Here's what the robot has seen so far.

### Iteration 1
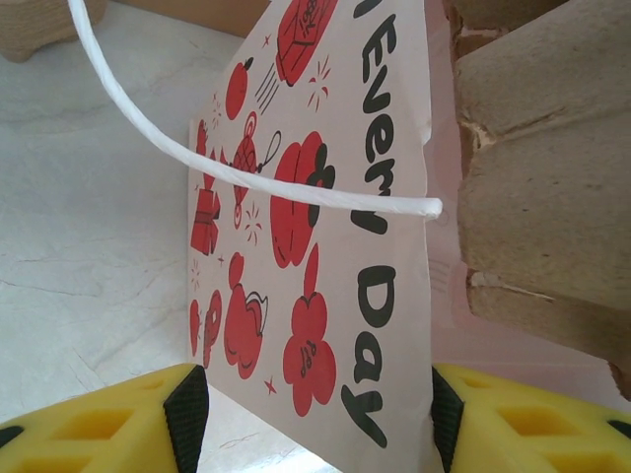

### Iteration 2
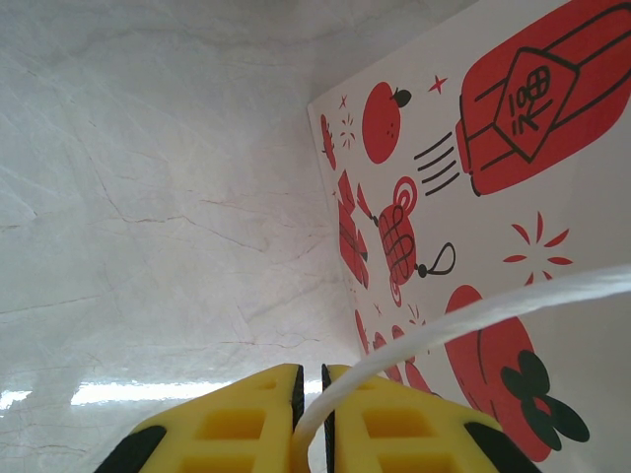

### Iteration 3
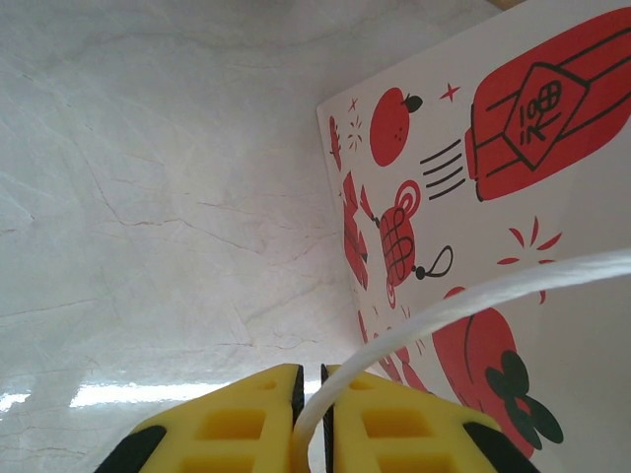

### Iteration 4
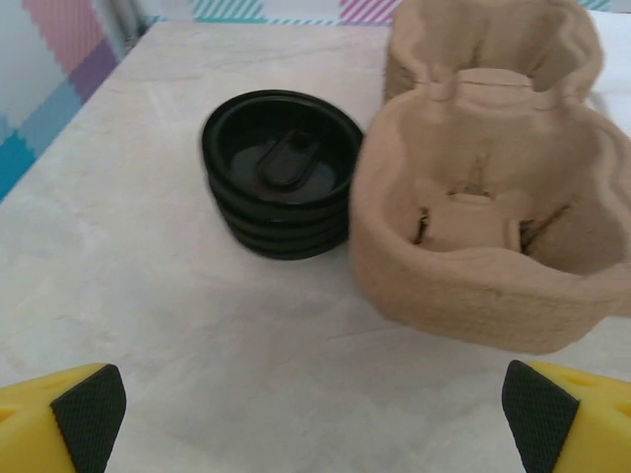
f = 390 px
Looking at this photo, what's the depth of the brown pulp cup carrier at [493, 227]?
178 mm
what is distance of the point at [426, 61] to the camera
227 mm
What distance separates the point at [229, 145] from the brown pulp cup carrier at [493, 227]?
141 mm
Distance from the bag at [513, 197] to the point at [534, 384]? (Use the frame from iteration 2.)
65 mm
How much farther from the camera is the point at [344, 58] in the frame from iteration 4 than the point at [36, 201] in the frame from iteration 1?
85 mm
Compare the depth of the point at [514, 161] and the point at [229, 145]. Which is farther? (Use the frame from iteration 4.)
the point at [229, 145]
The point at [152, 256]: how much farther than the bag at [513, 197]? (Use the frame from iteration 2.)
135 mm
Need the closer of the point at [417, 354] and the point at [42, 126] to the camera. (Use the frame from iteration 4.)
the point at [417, 354]
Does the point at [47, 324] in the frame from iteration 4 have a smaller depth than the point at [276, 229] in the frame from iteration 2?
yes
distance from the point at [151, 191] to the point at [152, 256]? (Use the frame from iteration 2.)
42 mm
